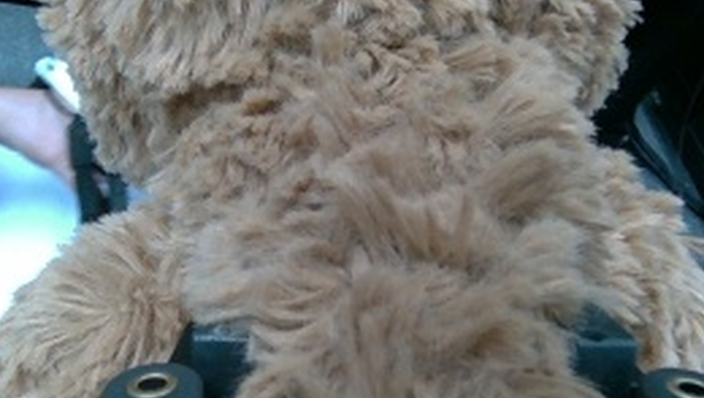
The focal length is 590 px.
### Depth reading at point <689, 66>?
(a) 0.49 meters (b) 0.27 meters (c) 1.65 meters (d) 0.90 meters
c

### Could you check if point <653, 96> is closer to the camera than 1 meter?
(a) No (b) Yes
a

### What's the range from the camera to point <683, 47>?
(a) 0.71 meters (b) 2.99 meters (c) 6.12 meters (d) 1.46 meters
d

### Is point <6, 123> or point <63, 239> the nearer one?
(a) point <6, 123> (b) point <63, 239>
a

### Guess how far point <675, 161> is from the lens.
(a) 0.44 meters (b) 3.44 meters (c) 0.88 meters (d) 1.74 meters
d

### Any idea how far point <689, 66> is from point <63, 239>?
(a) 1.14 meters (b) 1.68 meters
b

